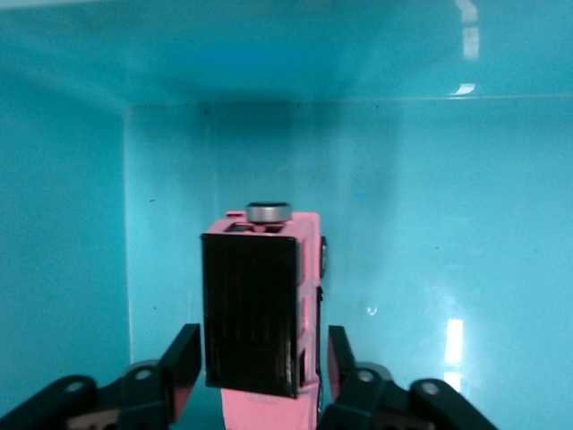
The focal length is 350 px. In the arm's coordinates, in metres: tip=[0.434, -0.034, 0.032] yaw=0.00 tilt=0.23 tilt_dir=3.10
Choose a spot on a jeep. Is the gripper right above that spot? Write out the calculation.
Jeep: pixel (260, 314)
Going straight down, the gripper lands at: (265, 342)
Gap right in the picture ~ 0.006 m
Gap up in the picture ~ 0.024 m
Picture right, in the arm's axes = (cos(yaw), sin(yaw)) = (cos(0.00), sin(0.00)) = (1.000, 0.000)
Picture up, in the arm's axes = (-sin(yaw), cos(yaw)) = (0.000, 1.000)
Move = gap right * picture right + gap up * picture up = 0.006 * (1.000, 0.000) + 0.024 * (0.000, 1.000) = (0.006, 0.024) m
Goal = tip + move = (0.434, -0.034) + (0.006, 0.024) = (0.440, -0.010) m
Distance to move = sqrt(0.006**2 + 0.024**2) = 0.025 m
Lined up (within 0.02 m)? 0.025 >= 0.02, so no
